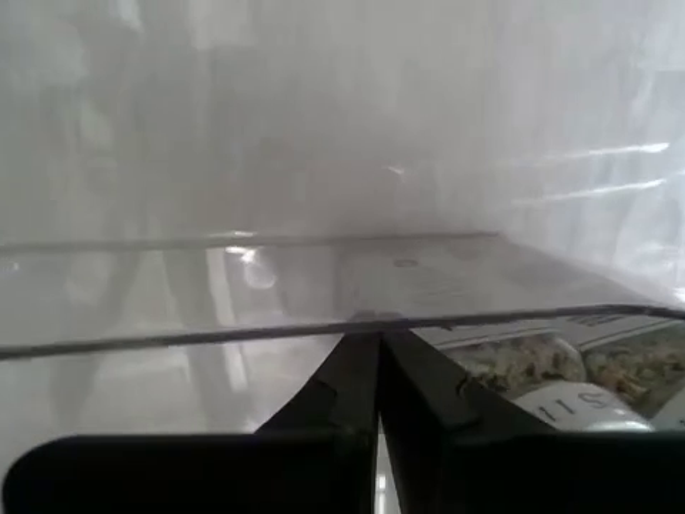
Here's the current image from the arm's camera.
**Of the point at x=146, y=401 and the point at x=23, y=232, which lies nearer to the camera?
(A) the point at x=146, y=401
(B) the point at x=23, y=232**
(B) the point at x=23, y=232

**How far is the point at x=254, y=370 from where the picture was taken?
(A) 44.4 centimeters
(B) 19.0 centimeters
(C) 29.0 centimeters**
(B) 19.0 centimeters

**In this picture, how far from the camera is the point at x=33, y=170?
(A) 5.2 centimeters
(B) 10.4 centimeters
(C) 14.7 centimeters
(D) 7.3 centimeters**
(C) 14.7 centimeters

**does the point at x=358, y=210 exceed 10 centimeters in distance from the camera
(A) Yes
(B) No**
(A) Yes

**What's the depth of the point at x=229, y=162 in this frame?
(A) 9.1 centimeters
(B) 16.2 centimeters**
(B) 16.2 centimeters

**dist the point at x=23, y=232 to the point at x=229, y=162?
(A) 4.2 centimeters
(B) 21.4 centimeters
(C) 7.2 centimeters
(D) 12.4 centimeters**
(C) 7.2 centimeters

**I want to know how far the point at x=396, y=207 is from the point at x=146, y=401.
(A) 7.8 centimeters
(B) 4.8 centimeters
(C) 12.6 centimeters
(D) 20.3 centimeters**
(C) 12.6 centimeters

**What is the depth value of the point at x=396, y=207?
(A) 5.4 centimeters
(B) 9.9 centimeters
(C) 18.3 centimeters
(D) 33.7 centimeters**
(C) 18.3 centimeters

